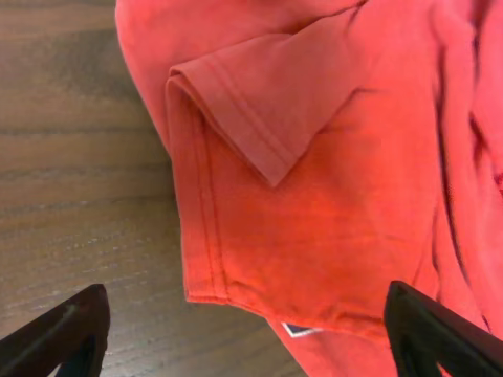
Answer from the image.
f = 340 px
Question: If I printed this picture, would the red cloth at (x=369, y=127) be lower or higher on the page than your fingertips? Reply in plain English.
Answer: The red cloth at (x=369, y=127) is higher in the picture.

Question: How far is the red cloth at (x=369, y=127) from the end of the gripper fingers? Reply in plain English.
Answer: Close to 12.8 centimetres.

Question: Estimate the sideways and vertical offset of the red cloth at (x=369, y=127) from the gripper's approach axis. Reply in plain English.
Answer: The gripper should go 6.6 centimetres to the right and 2.5 centimetres up.

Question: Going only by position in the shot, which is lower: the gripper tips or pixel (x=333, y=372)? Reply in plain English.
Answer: In the shot, pixel (x=333, y=372) appears lower than the gripper tips.

